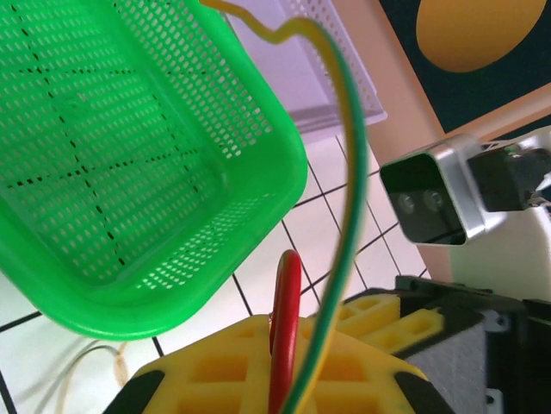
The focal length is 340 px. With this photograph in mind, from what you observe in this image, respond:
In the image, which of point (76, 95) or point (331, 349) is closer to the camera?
point (331, 349)

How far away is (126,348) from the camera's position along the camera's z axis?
0.274 m

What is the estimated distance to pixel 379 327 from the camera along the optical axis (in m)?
0.138

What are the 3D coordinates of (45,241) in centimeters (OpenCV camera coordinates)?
(-17.6, 2.5, 26.0)

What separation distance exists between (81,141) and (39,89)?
55 millimetres

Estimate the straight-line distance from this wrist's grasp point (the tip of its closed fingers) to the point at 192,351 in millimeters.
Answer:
29

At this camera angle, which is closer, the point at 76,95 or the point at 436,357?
the point at 436,357

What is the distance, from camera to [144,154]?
1.102 ft

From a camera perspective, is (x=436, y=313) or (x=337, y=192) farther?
(x=337, y=192)

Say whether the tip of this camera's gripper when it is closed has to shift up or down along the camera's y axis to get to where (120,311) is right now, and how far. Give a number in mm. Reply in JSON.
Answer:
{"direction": "down", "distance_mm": 25}

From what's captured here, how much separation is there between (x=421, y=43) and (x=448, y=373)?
628 mm

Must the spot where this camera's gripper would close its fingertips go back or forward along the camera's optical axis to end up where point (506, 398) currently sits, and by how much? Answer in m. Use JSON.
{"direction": "forward", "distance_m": 0.024}

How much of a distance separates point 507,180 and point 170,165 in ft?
0.984

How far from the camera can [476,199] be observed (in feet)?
0.431

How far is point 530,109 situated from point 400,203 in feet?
1.673

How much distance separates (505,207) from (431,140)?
54.8 cm

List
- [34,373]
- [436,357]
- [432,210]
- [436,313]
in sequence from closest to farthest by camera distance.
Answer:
[436,357], [436,313], [432,210], [34,373]

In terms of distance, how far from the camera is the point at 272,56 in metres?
0.528

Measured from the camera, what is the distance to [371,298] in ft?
0.506

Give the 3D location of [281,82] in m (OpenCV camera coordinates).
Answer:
(0.011, -0.194, 0.521)

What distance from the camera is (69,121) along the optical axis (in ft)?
0.987

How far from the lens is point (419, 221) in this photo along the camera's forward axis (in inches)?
6.10

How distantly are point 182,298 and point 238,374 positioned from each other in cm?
15.5

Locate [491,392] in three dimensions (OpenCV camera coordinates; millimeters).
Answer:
(76, 64, 118)

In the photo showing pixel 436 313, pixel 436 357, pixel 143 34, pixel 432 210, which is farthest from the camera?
pixel 143 34

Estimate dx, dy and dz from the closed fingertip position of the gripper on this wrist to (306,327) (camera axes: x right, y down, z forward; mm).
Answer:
(7, -6, -11)

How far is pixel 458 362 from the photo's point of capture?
4.10 inches
